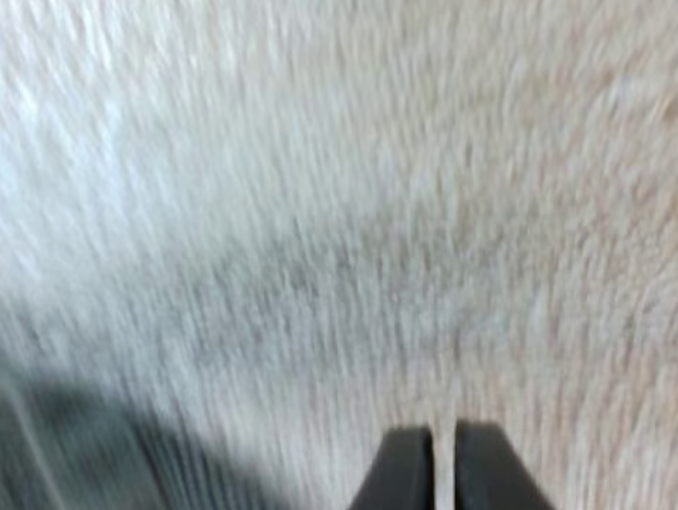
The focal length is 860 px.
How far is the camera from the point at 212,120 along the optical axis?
0.194 metres

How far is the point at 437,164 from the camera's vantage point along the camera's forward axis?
183 millimetres

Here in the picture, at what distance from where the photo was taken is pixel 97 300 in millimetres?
197

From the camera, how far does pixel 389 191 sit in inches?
7.28

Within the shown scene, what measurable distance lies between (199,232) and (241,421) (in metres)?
0.042

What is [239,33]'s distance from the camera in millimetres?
193

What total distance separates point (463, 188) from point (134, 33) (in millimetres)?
82

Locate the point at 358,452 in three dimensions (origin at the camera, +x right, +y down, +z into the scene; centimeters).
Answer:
(0.4, 4.2, 18.3)

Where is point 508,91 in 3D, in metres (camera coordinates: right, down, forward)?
(0.036, -0.034, 0.180)

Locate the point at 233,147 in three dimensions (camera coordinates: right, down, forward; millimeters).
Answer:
(-23, -24, 193)

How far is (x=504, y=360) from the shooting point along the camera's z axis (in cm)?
17.9

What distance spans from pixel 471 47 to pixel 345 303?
0.199 ft

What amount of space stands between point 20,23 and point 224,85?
51 mm

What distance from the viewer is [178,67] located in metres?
0.196

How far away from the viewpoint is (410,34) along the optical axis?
0.185 m

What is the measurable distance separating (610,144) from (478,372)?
0.180 ft

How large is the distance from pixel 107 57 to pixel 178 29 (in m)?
0.018

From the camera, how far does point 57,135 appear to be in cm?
20.1
